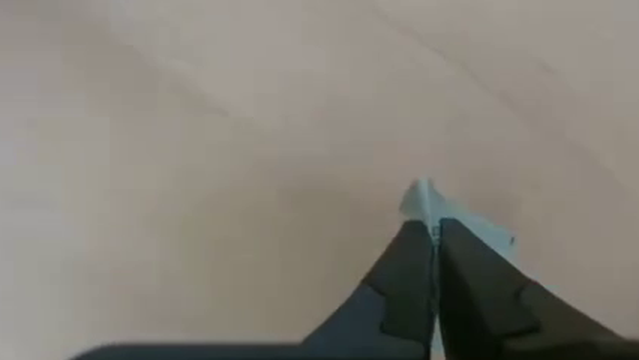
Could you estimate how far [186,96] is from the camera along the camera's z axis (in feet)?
0.457

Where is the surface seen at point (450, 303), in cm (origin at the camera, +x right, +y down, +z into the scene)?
(2.1, 2.0, 7.6)

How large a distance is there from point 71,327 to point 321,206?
3.02 inches

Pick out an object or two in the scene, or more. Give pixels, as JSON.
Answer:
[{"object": "packet", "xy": [486, 231]}]

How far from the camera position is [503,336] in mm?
58

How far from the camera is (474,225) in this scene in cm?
13.8

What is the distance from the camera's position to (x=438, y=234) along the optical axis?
10.3 centimetres

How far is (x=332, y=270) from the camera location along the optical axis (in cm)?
14.0

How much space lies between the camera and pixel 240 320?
141 millimetres

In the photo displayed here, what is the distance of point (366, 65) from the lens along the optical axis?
13.7 centimetres

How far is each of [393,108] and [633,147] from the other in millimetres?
73

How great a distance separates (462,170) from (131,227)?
94mm

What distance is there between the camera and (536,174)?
13.6 centimetres

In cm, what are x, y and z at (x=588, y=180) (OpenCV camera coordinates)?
(7.9, 0.0, 13.5)

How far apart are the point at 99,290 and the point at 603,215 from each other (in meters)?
0.146
